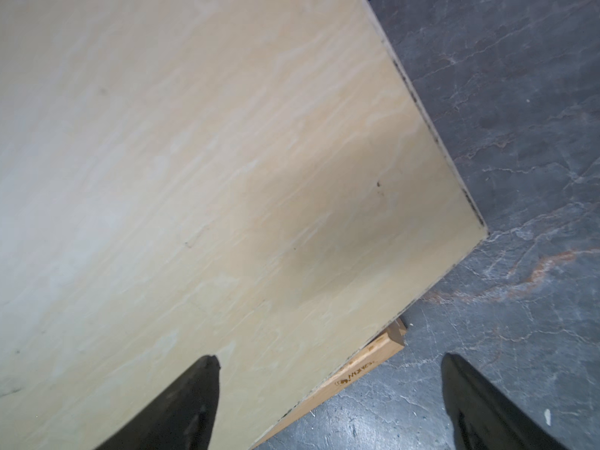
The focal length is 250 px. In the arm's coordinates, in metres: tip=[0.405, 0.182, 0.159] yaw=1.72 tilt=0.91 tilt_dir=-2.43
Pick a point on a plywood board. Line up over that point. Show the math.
Plywood board: at (224, 202)
Spot straight below the gripper: (431, 330)
Error right in the picture ≈ -0.046 m
Error up in the picture ≈ 0.064 m
Picture right, in the arm's axes = (cos(yaw), sin(yaw)) = (cos(1.72), sin(1.72)) = (-0.149, 0.989)
Picture up, in the arm's axes = (-sin(yaw), cos(yaw)) = (-0.989, -0.149)
Move = error right · picture right + error up · picture up = -0.046 · (-0.149, 0.989) + 0.064 · (-0.989, -0.149) = (-0.056, -0.055) m
Target = tip + move = (0.405, 0.182) + (-0.056, -0.055) = (0.349, 0.127) m
Length of the move = √((-0.056)² + (-0.055)²) = 0.078 m
Lined up before moving (within 0.02 m)? 0.078 ≥ 0.02, so no
